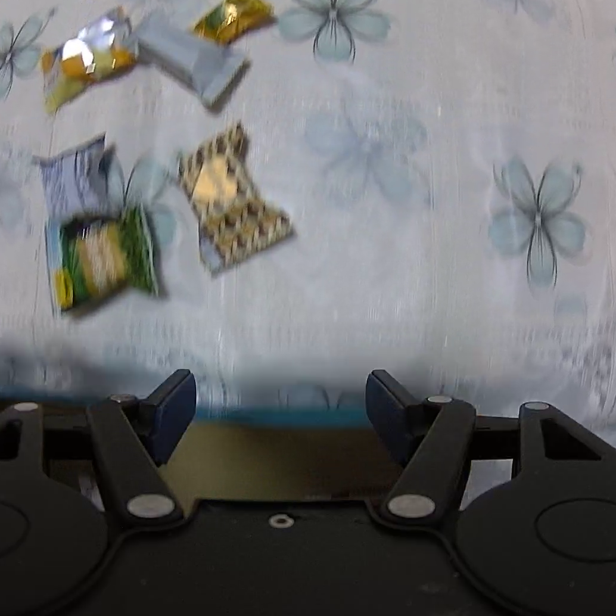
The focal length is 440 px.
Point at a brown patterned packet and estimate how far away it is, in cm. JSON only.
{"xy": [241, 225], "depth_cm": 23.1}
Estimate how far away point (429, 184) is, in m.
0.238
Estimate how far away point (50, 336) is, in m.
0.248
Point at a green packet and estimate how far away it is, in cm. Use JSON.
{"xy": [95, 257], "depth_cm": 22.5}
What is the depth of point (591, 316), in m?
0.224
